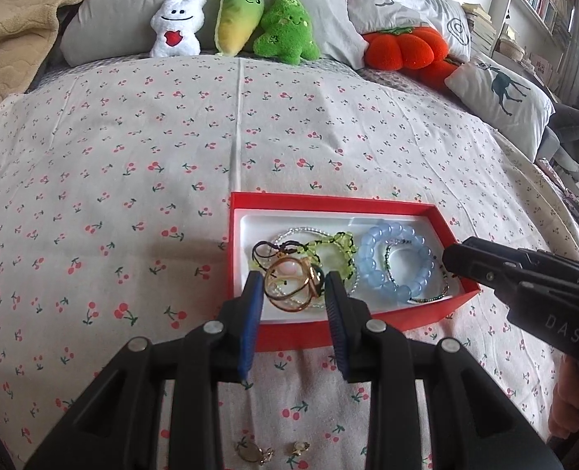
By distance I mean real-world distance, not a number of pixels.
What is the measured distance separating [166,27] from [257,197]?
500 millimetres

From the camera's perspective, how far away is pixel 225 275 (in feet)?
0.598

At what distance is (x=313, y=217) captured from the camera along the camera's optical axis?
0.597ft

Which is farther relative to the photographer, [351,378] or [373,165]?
[373,165]

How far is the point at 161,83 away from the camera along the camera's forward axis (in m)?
0.288

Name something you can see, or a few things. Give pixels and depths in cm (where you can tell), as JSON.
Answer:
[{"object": "gold bangle", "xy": [293, 286]}, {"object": "red box", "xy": [324, 204], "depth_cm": 18.2}, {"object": "green bead bracelet", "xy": [341, 245]}, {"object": "blue bead bracelet", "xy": [398, 262]}]

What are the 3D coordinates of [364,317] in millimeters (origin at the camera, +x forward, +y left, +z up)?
(83, -26, -29)

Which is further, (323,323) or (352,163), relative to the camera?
(352,163)

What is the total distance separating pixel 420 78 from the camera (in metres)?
0.652

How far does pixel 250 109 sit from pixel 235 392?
32.2cm

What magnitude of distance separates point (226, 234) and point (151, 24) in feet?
1.743

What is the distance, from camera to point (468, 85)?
0.551m

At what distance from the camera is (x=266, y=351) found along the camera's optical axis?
153 millimetres

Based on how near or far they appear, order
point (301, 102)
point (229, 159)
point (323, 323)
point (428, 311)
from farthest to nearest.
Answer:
1. point (301, 102)
2. point (229, 159)
3. point (428, 311)
4. point (323, 323)

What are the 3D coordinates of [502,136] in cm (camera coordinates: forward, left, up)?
(44.7, -55.3, 24.1)

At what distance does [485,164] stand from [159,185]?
22.51 inches

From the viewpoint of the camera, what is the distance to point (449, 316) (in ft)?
0.620

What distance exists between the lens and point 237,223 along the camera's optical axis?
16.5cm
